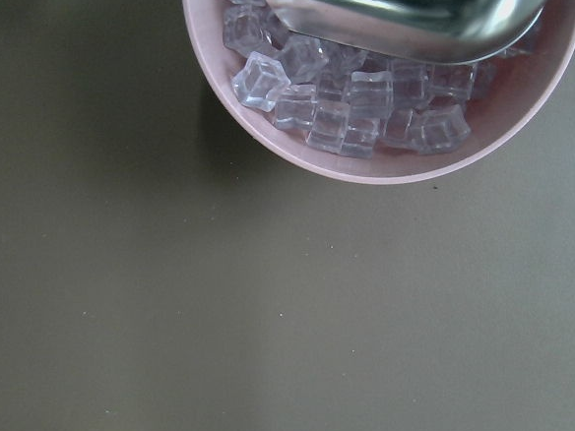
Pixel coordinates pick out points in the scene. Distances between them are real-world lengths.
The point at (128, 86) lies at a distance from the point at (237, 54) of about one hundred one millimetres.
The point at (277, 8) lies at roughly two hundred forty-eight millimetres from the camera.
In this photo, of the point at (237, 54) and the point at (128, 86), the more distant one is the point at (128, 86).
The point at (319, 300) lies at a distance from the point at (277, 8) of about one hundred ninety-nine millimetres.
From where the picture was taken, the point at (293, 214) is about three hundred thirty-three millimetres away.
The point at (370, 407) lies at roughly three hundred forty-two millimetres from the camera.
